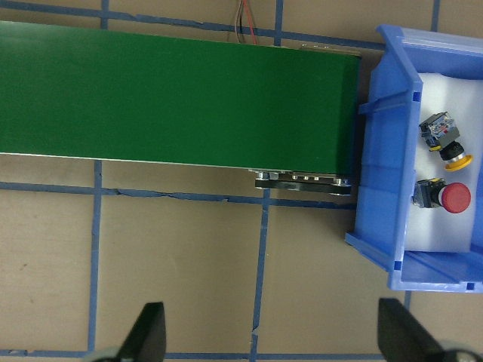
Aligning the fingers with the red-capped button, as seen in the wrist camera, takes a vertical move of 0.009 meters up.
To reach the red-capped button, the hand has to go right.
